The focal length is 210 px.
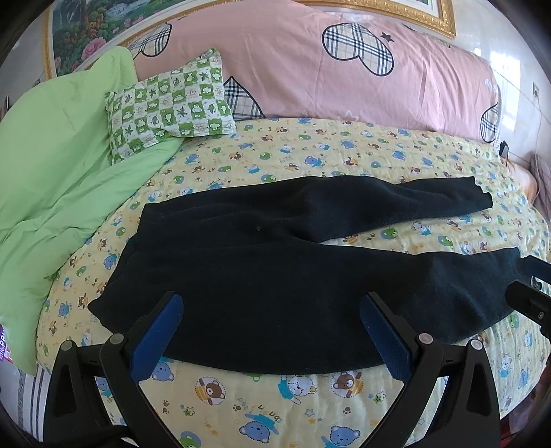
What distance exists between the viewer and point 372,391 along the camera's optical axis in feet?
0.463

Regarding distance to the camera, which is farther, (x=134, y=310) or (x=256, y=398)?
(x=134, y=310)

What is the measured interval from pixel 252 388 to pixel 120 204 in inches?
17.77

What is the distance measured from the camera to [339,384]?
0.507 feet

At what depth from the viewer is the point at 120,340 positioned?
0.061 meters

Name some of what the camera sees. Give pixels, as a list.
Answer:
- light green quilt (58, 165)

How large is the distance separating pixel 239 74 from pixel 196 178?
32.1 centimetres

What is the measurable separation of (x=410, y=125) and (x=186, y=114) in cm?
62.0

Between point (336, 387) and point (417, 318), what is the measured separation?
105mm

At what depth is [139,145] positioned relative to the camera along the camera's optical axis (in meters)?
0.438

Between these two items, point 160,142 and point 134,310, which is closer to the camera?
point 134,310

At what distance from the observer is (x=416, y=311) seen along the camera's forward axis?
170 mm

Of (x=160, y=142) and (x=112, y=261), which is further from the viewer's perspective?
(x=160, y=142)

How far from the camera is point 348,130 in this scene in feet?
1.546

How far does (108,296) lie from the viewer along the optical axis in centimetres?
21.0

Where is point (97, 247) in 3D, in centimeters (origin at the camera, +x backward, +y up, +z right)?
(-30.2, -3.2, -33.0)

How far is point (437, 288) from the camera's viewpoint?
0.183m

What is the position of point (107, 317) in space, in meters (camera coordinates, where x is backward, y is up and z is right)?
(-0.188, -0.108, -0.203)
